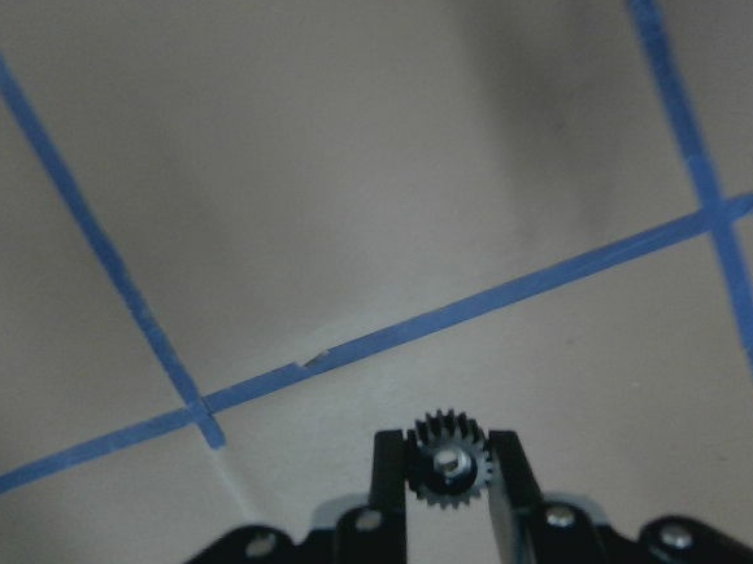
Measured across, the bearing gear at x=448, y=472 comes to 1.9 cm.
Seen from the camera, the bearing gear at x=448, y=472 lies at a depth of 14.1 cm.
